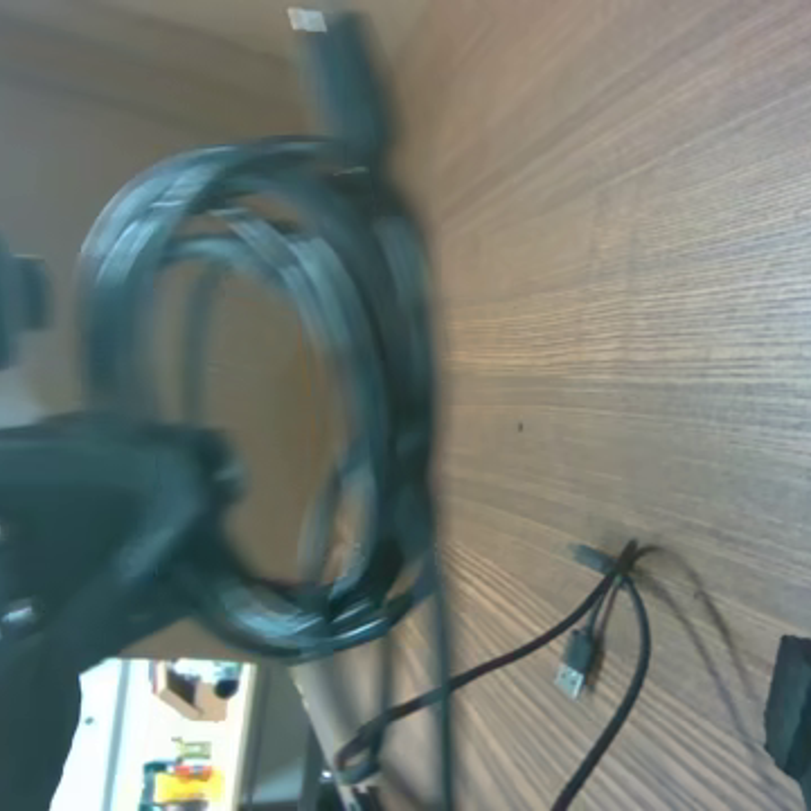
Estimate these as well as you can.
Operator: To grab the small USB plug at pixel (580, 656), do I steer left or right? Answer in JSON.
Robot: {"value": "right"}
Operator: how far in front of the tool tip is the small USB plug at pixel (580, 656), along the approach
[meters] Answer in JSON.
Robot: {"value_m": 0.196}
